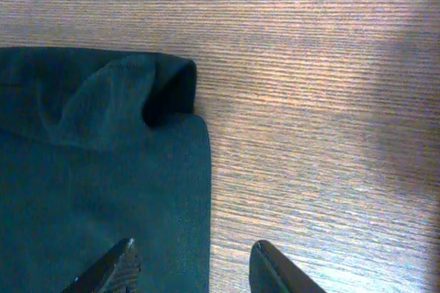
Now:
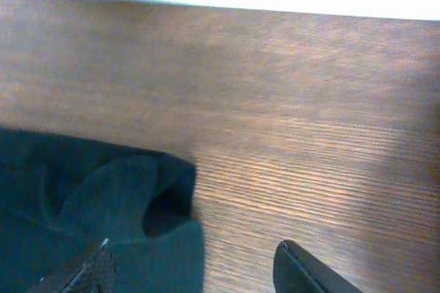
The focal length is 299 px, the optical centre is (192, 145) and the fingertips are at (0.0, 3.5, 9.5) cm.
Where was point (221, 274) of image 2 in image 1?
[229, 170]
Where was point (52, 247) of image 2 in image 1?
[58, 160]
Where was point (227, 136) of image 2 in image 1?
[227, 28]
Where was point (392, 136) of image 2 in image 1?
[407, 8]
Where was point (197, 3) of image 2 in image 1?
out of view
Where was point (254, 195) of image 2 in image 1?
[259, 88]
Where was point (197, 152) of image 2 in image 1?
[196, 49]
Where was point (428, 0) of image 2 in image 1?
out of view
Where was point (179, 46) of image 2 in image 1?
out of view
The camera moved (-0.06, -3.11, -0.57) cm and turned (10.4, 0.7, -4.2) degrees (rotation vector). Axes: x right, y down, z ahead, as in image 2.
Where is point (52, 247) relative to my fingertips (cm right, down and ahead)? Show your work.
In image 1: (58, 160)
Lens distortion: small
Corrected for the turn = (58, 160) rotated by (-10.4, -0.7, 4.2) degrees = (48, 205)
Shift in y = 205 - 247 = -42 px
Pixels from centre = 205 - 145 = 60 px
Depth = (focal length * move down - pixels from centre * move ahead) / shift = (299 * (-3.11) - 60 * (-0.57)) / (-42) = (-929.89 - (-34.2)) / (-42) = -895.69 / (-42) = 21.3 cm
Right of the camera ≈ -10.1 cm
Down from the camera ≈ 7.4 cm
From the fingertips = (right, down, depth) - fingertips = (-10.1, 7.4, 21.3) - (0.0, 3.5, 9.5) = (-10.1, 3.9, 11.8) cm
Between the fingers? no
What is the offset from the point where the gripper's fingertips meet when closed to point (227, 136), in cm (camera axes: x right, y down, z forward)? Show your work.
In image 1: (227, 28)
Lens distortion: small
Corrected for the turn = (227, 28) rotated by (-10.4, -0.7, 4.2) degrees = (228, 90)
Shift in y = 90 - 136 = -46 px
Pixels from centre = 90 - 145 = -55 px
Depth = (focal length * move down - pixels from centre * move ahead) / shift = (299 * (-3.11) - (-55) * (-0.57)) / (-46) = (-929.89 - 31.35) / (-46) = -961.24 / (-46) = 20.9 cm
Right of the camera = (x - centre x) * depth / focal length = (227 - 192) * 20.9 / 299 = 2.4 cm
Down from the camera = (y - centre y) * depth / focal length = (136 - 145) * 20.9 / 299 = -0.6 cm
From the fingertips = (right, down, depth) - fingertips = (2.4, -0.6, 20.9) - (0.0, 3.5, 9.5) = (2.4, -4.1, 11.4) cm
Between the fingers? no
